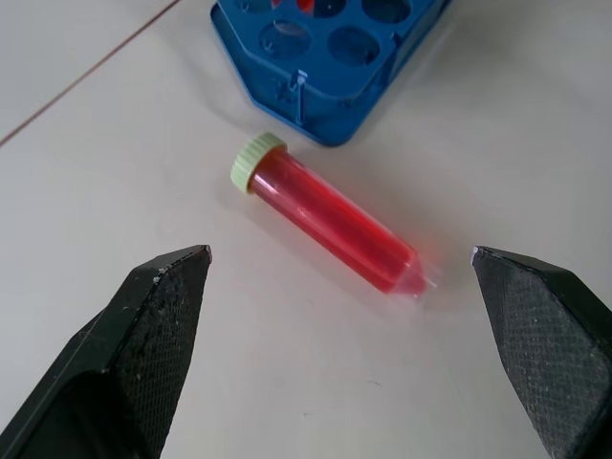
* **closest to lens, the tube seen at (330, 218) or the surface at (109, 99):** tube seen at (330, 218)
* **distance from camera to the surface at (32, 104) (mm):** 230
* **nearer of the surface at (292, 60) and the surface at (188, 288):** surface at (188, 288)
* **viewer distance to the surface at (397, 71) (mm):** 241
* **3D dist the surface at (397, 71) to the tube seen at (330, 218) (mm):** 120
